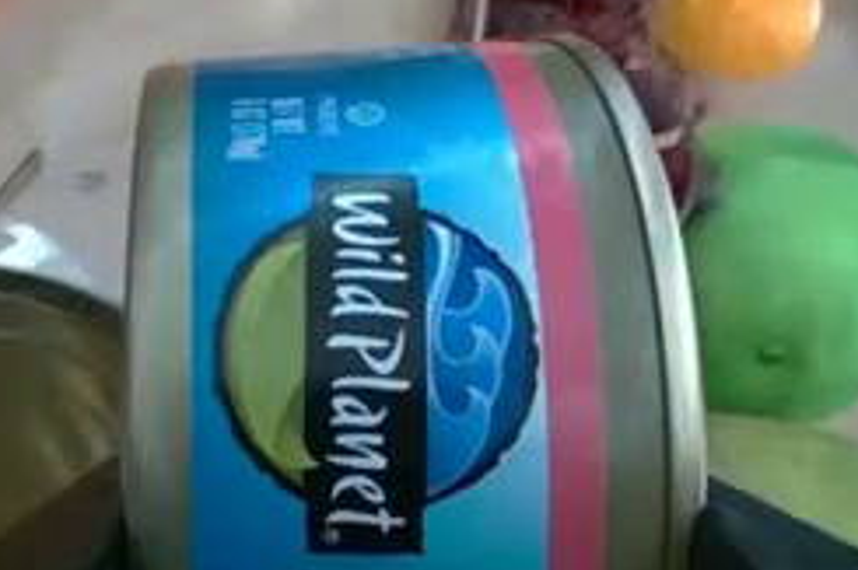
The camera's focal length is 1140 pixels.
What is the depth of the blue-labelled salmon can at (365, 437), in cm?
8.4
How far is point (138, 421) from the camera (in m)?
0.084
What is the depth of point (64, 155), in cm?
20.8
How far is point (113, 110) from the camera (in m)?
0.218
